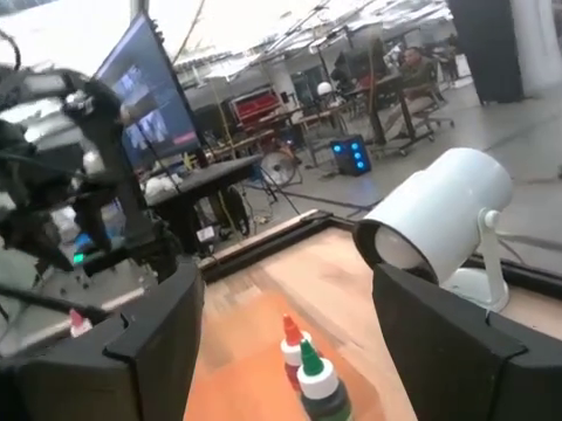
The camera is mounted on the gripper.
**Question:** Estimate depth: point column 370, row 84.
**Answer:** 508.0 centimetres

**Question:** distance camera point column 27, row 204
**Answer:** 39.2 centimetres

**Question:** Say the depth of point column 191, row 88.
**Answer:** 469.5 centimetres

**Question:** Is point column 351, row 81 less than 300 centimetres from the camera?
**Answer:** no

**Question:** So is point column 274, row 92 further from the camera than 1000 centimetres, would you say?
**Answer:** no

